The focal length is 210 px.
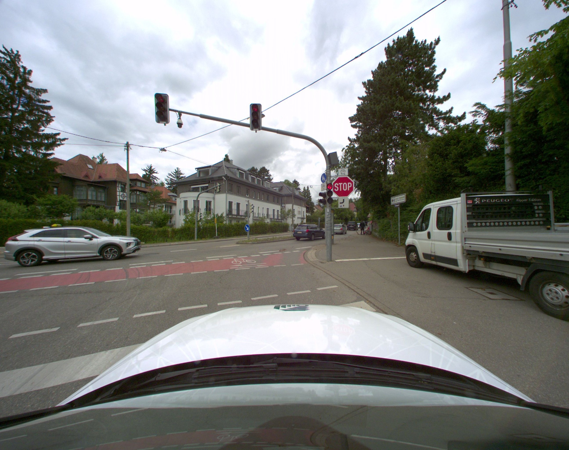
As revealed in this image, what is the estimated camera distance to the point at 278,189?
62017mm

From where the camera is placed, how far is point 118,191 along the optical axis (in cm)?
4237

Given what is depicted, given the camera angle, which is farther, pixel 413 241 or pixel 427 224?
pixel 413 241

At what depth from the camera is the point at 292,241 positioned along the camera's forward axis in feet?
63.7

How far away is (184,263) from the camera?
8.55 meters

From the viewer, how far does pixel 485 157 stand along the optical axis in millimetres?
7798

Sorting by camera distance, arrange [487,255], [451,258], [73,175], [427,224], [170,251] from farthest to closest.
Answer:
1. [73,175]
2. [170,251]
3. [427,224]
4. [451,258]
5. [487,255]

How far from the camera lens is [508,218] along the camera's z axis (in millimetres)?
5181

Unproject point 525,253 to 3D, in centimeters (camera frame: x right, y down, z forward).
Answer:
(410, 51, 368)

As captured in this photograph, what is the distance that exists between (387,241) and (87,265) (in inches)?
679

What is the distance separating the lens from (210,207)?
3625 cm

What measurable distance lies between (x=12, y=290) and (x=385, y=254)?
489 inches

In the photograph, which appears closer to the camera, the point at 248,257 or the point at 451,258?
the point at 451,258

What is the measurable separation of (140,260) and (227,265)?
4.93 meters

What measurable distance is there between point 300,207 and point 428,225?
59.5m

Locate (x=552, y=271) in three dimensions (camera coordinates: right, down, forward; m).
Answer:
(4.16, 0.74, 3.36)

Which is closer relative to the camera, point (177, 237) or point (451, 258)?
point (451, 258)

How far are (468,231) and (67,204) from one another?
37315mm

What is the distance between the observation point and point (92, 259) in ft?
31.8

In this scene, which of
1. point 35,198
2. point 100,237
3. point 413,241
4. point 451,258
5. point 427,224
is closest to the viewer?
point 451,258

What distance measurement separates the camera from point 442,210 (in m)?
5.85

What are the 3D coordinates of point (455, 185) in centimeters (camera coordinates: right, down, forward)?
(721, -163, 920)

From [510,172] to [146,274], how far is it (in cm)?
1201
